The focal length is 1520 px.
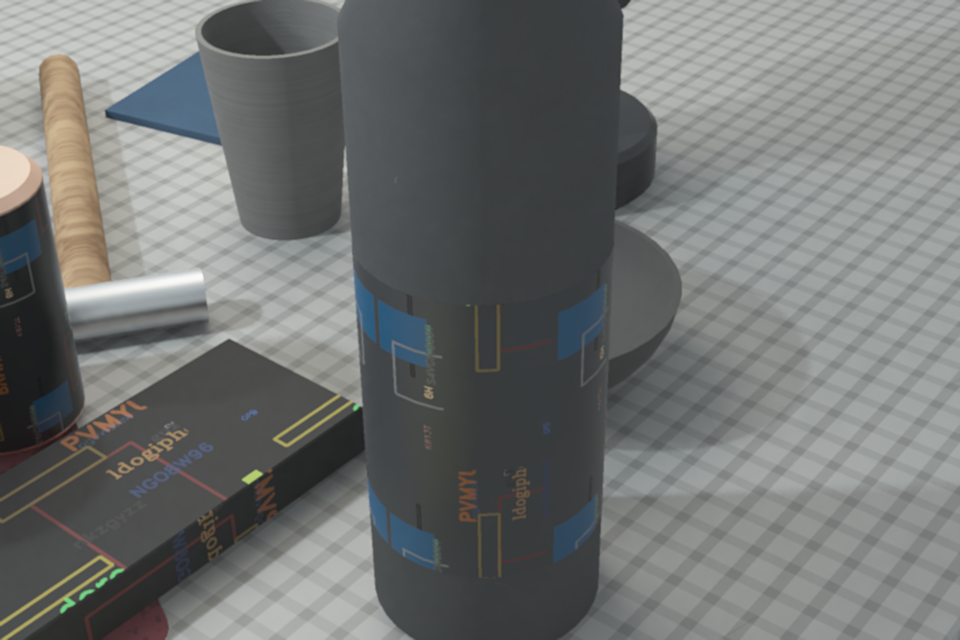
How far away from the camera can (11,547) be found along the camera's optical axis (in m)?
0.57

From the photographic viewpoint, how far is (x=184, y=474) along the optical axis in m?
0.61

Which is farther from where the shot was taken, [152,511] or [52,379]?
[52,379]

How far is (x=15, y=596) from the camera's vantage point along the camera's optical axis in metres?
0.55

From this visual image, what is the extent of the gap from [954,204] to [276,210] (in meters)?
0.37

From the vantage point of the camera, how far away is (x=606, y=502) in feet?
2.07

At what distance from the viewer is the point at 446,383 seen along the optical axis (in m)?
0.49

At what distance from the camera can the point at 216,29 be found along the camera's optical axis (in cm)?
78.9

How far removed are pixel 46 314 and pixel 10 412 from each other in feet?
0.15

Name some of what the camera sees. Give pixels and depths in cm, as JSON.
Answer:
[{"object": "hammer", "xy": [86, 235], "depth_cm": 76.6}]

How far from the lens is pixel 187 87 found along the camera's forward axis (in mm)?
957

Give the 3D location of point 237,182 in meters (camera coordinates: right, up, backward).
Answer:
(-0.128, 0.072, -0.799)

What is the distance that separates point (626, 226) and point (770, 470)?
0.15 meters

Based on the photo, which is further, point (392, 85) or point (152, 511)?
point (152, 511)

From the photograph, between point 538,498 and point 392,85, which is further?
point 538,498

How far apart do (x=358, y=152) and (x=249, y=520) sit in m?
0.20

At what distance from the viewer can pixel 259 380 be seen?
2.173 ft

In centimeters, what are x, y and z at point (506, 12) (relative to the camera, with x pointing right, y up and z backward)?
(0.7, 8.7, -42.8)
